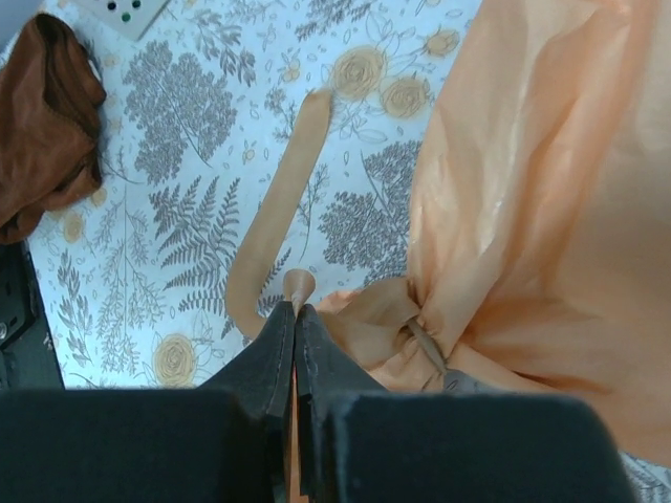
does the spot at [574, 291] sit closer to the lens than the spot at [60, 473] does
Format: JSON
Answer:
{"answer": false}
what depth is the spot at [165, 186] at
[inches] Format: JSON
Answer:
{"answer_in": 14.0}
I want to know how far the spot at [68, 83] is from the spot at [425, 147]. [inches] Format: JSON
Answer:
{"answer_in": 14.1}
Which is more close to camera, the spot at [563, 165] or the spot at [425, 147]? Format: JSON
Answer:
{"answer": "spot at [563, 165]"}
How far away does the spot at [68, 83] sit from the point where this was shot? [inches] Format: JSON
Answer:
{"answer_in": 15.7}
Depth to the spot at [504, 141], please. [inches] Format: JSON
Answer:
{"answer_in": 6.7}
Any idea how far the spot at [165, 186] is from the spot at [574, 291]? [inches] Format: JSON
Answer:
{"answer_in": 11.6}
